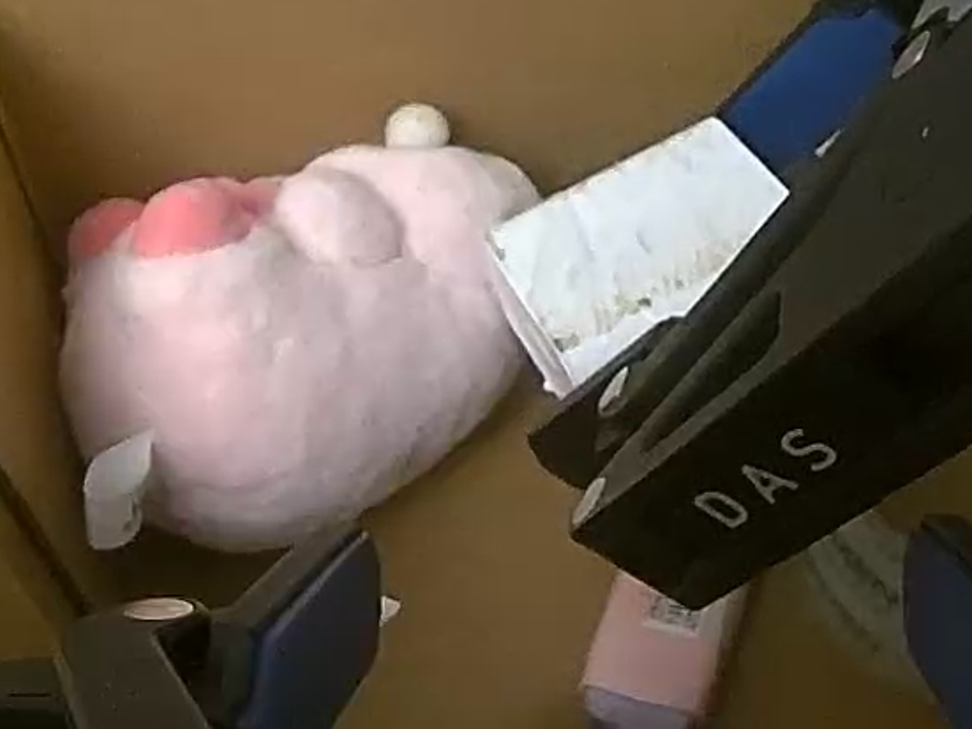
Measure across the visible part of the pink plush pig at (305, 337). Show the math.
True span ≈ 6.5 cm
Opposite edges: (255, 180), (361, 513)
Span in pixels = √((361 - 255)² + (513 - 180)²) = 349 px
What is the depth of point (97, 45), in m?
0.247
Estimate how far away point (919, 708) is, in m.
0.242
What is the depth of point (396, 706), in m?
0.242
